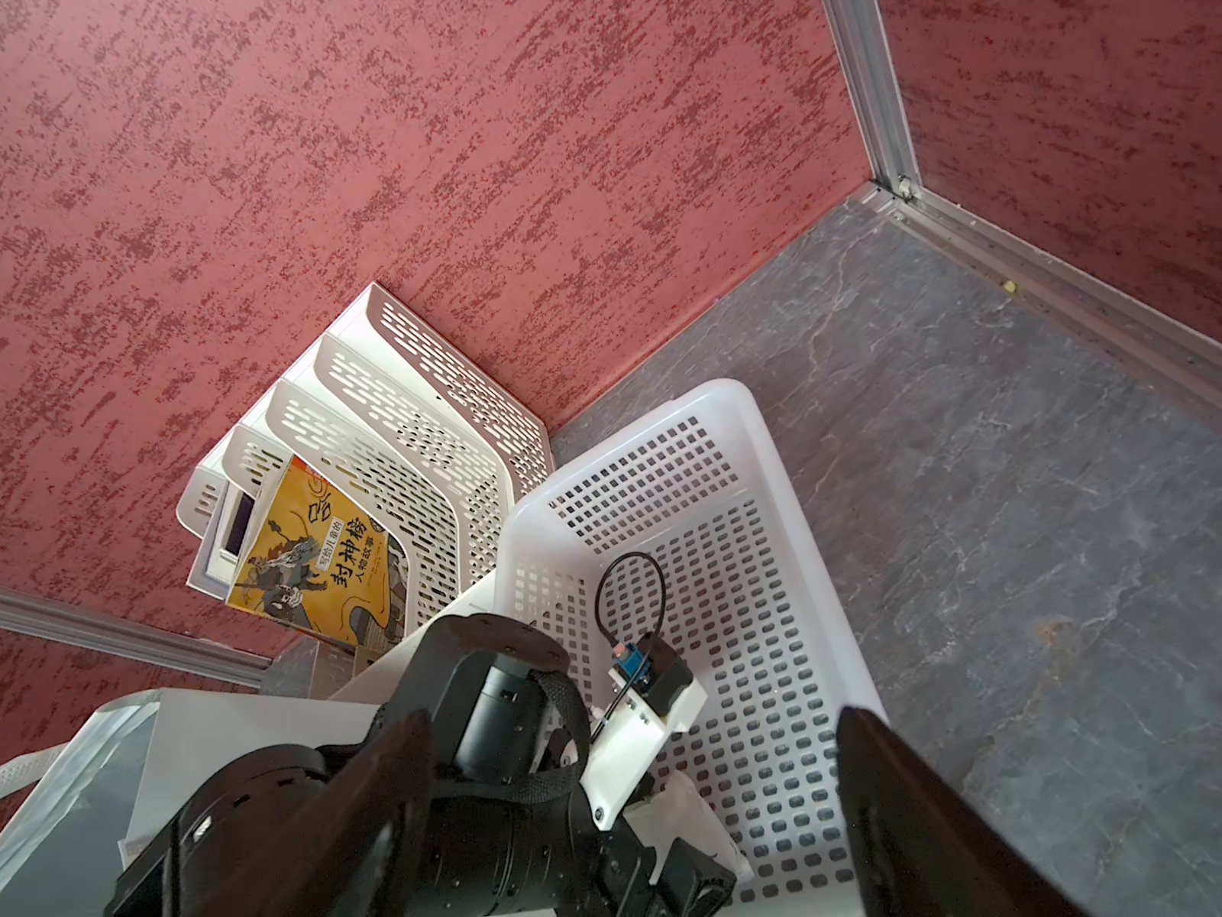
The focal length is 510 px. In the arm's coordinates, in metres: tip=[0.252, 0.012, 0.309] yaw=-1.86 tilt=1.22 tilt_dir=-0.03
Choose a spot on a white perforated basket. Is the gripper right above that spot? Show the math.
White perforated basket: pixel (678, 491)
Spot straight below the gripper: (942, 845)
Gap right in the image ≈ -0.134 m
Gap up in the image ≈ 0.252 m
Image right, in the arm's axes = (cos(yaw), sin(yaw)) = (cos(-1.86), sin(-1.86)) = (-0.285, -0.958)
Image up, in the arm's axes = (-sin(yaw), cos(yaw)) = (0.958, -0.285)
Move = gap right × image right + gap up × image up = -0.134 × (-0.285, -0.958) + 0.252 × (0.958, -0.285) = (0.280, 0.057) m
New position = tip + move = (0.252, 0.012) + (0.280, 0.057) = (0.532, 0.069) m
Distance to move = √(0.280² + 0.057²) = 0.286 m
Lined up (within 0.02 m)? 0.286 ≥ 0.02, so no
